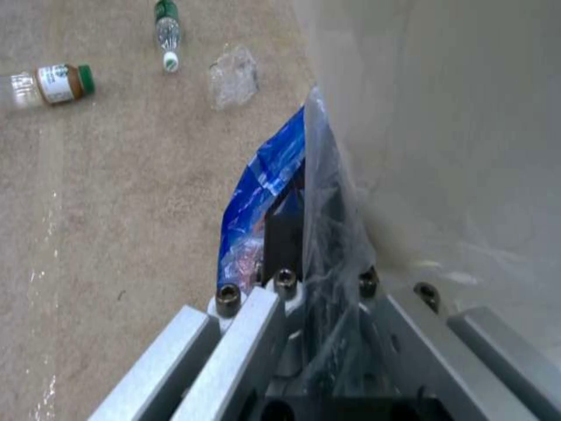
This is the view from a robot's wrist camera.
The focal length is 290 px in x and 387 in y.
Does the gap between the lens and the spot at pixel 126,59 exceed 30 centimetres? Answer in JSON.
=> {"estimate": true}
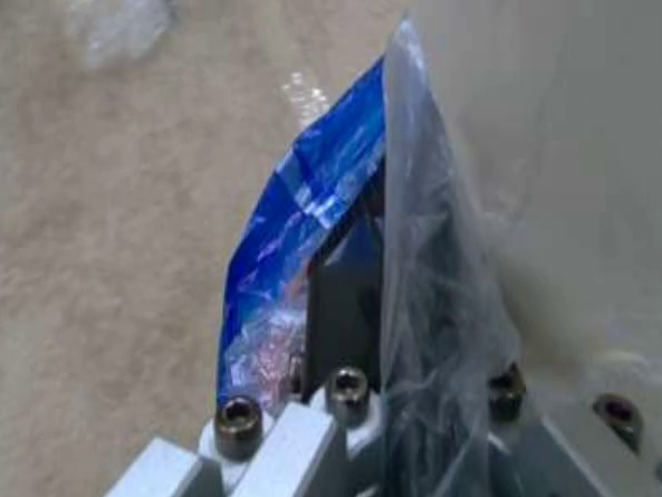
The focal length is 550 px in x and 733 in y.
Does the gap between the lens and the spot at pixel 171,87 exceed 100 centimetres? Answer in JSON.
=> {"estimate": false}
